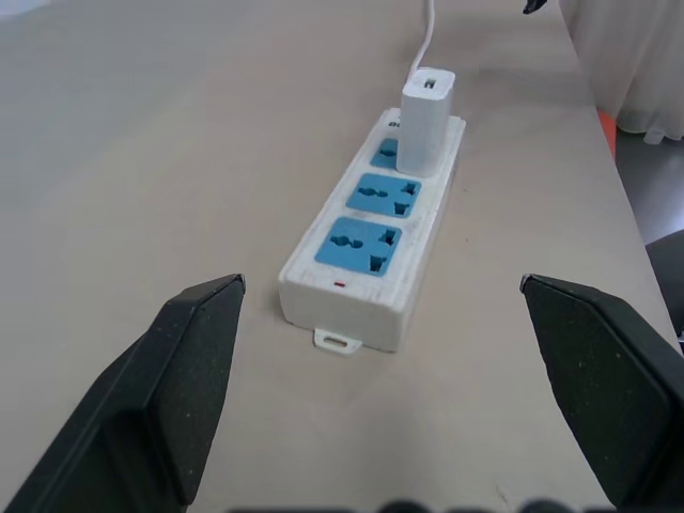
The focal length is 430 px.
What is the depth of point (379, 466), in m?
0.158
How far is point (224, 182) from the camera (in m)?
0.298
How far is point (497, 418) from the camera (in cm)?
16.8
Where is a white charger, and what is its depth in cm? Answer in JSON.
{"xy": [429, 88], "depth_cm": 21.3}
